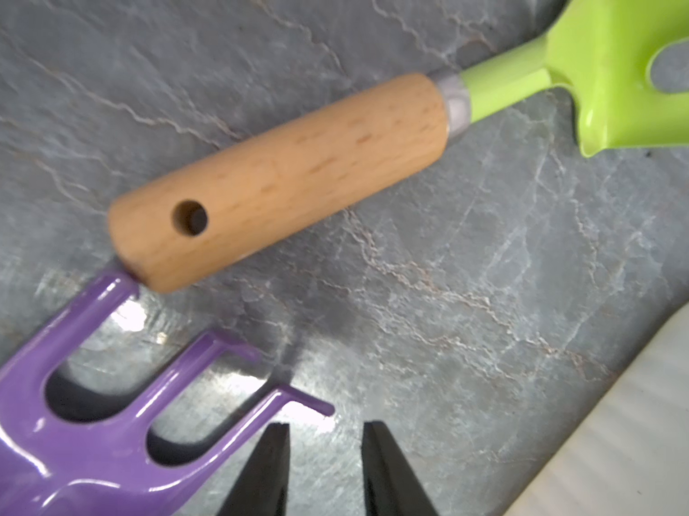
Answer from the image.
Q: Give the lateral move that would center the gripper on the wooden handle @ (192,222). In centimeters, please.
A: left 2.8
